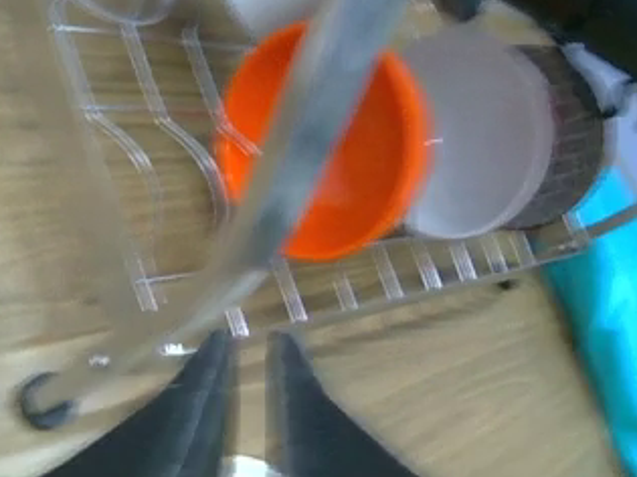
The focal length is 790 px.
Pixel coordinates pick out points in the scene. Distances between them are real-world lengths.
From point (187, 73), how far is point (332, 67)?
0.967ft

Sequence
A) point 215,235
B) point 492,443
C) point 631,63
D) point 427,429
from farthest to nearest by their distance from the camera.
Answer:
point 492,443 > point 427,429 > point 215,235 > point 631,63

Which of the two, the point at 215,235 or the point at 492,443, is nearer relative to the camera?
the point at 215,235

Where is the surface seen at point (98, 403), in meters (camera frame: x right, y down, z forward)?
(-0.097, 0.072, 0.341)

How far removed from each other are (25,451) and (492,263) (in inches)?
14.41

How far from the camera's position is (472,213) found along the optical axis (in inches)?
16.93

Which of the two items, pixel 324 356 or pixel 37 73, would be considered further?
pixel 324 356

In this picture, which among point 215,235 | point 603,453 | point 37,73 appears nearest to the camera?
point 37,73

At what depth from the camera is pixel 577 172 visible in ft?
1.442

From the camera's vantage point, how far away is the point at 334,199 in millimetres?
381

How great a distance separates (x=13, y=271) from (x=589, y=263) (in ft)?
1.487

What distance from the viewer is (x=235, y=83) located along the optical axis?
402mm

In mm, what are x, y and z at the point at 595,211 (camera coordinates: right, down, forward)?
(233, -23, 676)

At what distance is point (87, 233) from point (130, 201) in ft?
0.108

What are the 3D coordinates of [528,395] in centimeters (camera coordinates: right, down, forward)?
(15.0, 11.2, 57.1)

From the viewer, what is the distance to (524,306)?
61.7cm

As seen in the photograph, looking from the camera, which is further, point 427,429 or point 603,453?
point 603,453

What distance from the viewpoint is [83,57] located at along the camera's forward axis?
41.5 centimetres

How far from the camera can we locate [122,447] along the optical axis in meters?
0.089

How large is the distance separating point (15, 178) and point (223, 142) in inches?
4.19

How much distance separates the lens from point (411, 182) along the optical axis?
1.168 feet

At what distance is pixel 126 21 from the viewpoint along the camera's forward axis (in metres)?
0.445

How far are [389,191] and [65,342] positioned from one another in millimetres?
159
